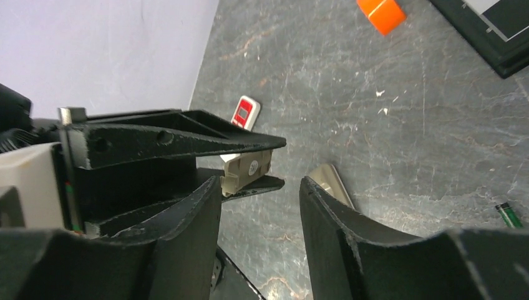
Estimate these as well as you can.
Is the green battery positioned to the left or right of the gripper in this frame? right
the depth at the green battery in centimeters? No need to be exact. 23 centimetres
